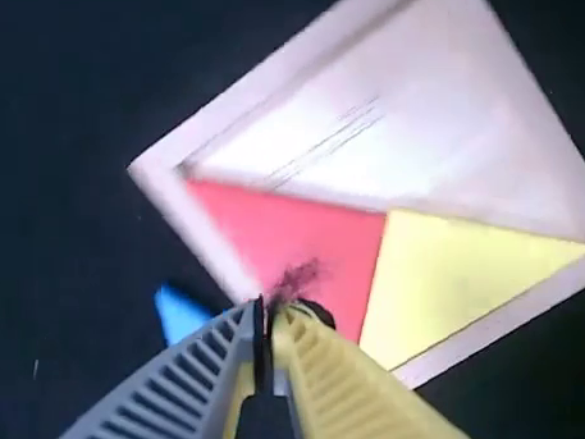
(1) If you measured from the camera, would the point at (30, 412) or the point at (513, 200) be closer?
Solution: The point at (513, 200).
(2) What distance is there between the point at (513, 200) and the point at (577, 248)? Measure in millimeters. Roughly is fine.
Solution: 28 mm.
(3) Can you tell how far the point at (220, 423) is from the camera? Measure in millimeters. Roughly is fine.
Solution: 101 mm.
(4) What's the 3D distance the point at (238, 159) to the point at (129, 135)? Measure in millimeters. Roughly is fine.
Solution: 35 mm.
